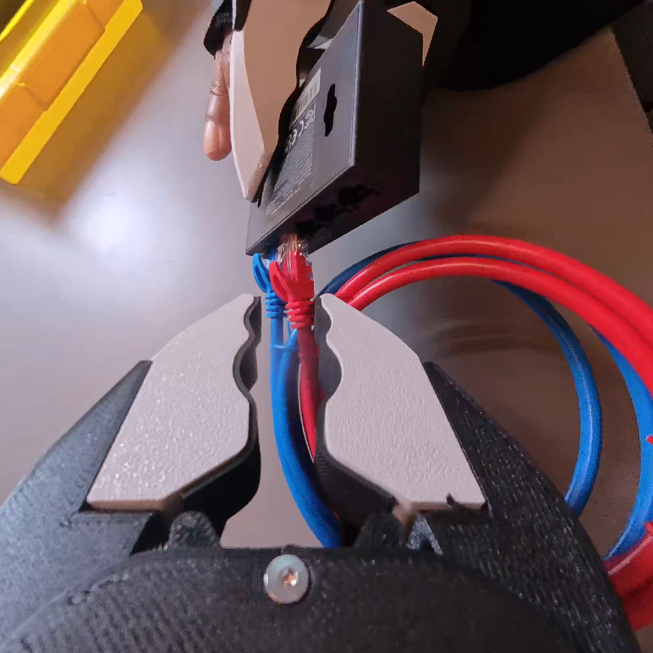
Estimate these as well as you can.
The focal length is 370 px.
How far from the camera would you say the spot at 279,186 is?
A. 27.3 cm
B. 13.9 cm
B
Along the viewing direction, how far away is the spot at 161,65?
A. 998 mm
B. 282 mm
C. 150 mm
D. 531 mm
B
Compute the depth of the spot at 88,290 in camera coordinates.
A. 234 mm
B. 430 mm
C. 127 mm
A
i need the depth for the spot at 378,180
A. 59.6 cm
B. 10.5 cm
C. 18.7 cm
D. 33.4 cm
B
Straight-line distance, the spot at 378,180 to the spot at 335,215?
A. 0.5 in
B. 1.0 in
B
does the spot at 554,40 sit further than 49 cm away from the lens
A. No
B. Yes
A
